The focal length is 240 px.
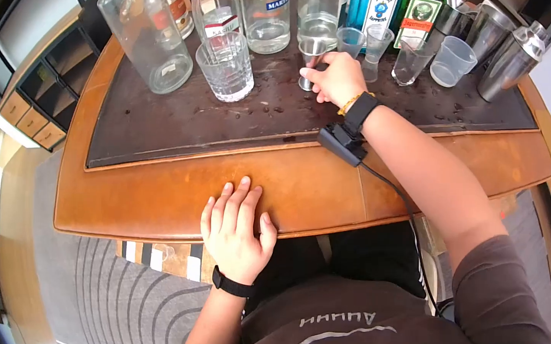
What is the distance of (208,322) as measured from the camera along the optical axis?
0.291 m

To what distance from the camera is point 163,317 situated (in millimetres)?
990

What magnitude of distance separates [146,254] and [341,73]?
0.931 m

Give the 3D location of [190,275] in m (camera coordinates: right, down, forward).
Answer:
(-0.317, 0.364, 0.752)

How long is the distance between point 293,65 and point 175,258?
75.0 centimetres

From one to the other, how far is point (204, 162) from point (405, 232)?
0.426 meters

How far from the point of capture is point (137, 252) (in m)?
0.818

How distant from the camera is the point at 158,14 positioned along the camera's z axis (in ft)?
1.227

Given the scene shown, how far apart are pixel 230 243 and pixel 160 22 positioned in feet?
1.512

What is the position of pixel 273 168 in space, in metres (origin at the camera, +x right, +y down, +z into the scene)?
(-0.003, -0.005, 0.342)

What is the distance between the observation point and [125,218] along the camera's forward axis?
1.140ft

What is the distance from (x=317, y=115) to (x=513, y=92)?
0.562 m

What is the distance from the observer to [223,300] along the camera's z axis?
0.295 meters

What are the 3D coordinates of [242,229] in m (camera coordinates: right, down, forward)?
(-0.043, 0.071, 0.285)

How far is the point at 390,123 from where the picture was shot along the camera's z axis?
24.7 cm

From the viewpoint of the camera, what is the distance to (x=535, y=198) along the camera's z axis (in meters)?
0.786

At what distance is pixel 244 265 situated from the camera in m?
0.292

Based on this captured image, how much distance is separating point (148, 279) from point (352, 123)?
53.58 inches
